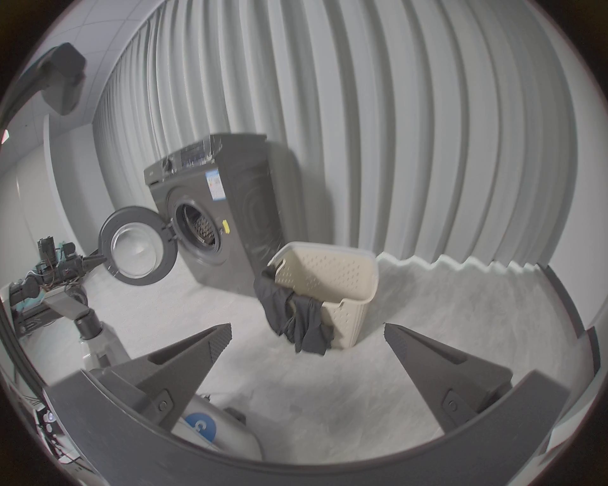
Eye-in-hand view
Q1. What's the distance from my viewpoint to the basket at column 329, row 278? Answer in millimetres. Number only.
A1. 748

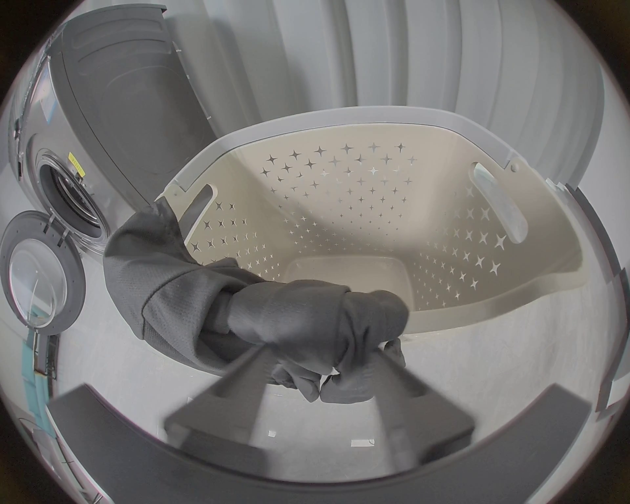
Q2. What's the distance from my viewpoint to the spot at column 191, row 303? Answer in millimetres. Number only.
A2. 83

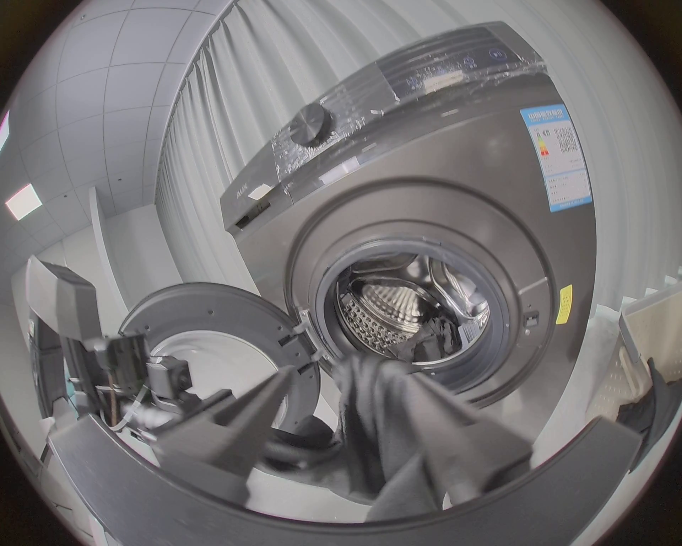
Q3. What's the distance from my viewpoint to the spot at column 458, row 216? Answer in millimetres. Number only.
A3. 184

